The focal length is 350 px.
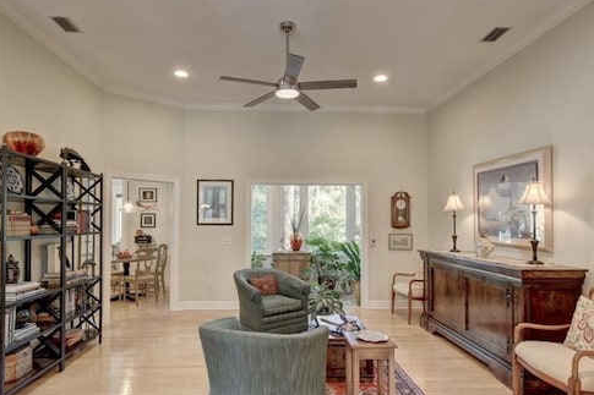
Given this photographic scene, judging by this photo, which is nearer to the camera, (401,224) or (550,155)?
(550,155)

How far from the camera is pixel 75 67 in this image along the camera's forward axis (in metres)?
4.09

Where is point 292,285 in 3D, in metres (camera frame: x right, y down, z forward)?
(-0.07, 1.08, 4.26)

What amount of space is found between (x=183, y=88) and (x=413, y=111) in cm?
383

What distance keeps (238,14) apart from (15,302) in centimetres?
313

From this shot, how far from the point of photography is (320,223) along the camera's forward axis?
7827 millimetres

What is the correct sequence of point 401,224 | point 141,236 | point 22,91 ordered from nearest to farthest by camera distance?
1. point 22,91
2. point 401,224
3. point 141,236

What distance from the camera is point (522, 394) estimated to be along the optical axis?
3147 millimetres

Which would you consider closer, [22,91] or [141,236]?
[22,91]

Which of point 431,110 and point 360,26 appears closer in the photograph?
point 360,26

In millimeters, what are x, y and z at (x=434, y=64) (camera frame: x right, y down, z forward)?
(1639, -1616, 4524)

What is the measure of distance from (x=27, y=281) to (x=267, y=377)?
106 inches

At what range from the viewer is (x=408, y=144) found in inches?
247

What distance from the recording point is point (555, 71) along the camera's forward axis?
362cm

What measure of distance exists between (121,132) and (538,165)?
5130 millimetres

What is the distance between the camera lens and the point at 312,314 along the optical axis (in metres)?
3.66

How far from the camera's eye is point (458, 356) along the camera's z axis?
159 inches

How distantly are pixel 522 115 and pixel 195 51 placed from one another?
142 inches

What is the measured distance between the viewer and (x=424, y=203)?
246 inches

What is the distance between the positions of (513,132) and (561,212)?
109cm

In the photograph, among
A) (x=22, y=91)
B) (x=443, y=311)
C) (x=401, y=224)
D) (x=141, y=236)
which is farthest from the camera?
(x=141, y=236)

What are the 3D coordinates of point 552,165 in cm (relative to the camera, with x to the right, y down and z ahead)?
(240, -29, 361)

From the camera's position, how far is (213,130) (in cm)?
583
